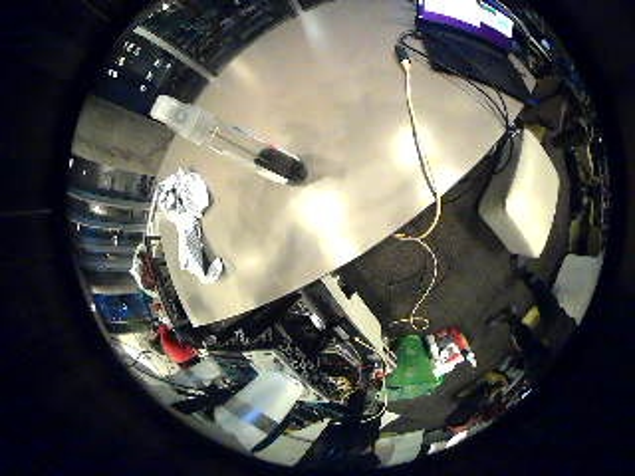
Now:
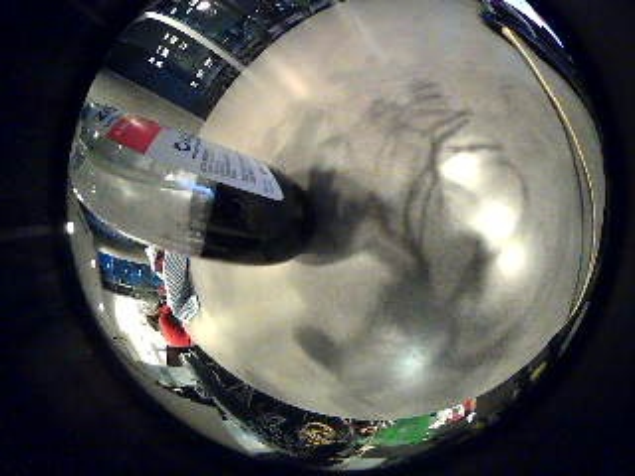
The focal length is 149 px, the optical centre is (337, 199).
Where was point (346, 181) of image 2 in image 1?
[316, 155]
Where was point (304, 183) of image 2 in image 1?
[300, 158]
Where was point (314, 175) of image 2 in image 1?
[304, 155]
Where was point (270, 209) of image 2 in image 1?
[298, 163]
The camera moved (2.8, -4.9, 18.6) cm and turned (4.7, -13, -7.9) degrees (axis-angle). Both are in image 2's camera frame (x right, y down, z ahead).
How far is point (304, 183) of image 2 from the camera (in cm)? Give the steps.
Same point in image 1: (300, 158)
Lens distortion: small
Corrected for the turn = (300, 158) rotated by (-4.7, 13, 7.9) degrees = (340, 170)
Parallax in x = 340 - 304 = 36 px
Pixels from centre = 340 - 337 = 3 px
Depth = (focal length * move right - pixels from centre * move ahead) / parallax = (149 * 2.8 - 3 * 18.6) / 36 = (417.2 - 55.8) / 36 = 361.4 / 36 = 10.0 cm
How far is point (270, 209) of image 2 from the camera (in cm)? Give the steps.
Same point in image 1: (298, 163)
Lens distortion: small
Corrected for the turn = (298, 163) rotated by (-4.7, 13, 7.9) degrees = (337, 174)
Parallax in x = 337 - 270 = 67 px
Pixels from centre = 337 - 337 = 0 px
Depth = (focal length * move right - pixels from centre * move ahead) / parallax = (149 * 2.8 - 0 * 18.6) / 67 = (417.2 - 0) / 67 = 417.2 / 67 = 6.2 cm
